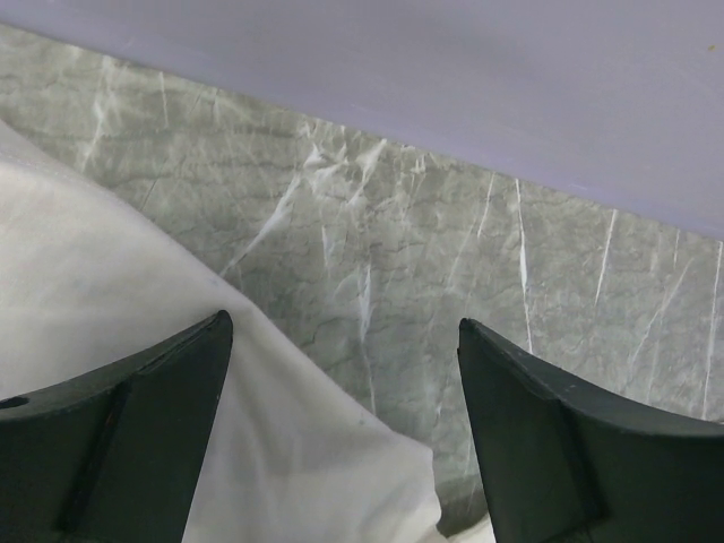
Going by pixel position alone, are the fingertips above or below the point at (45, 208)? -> Below.
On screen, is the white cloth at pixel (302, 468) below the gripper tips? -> Yes.
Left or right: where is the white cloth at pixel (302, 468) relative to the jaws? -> Left.
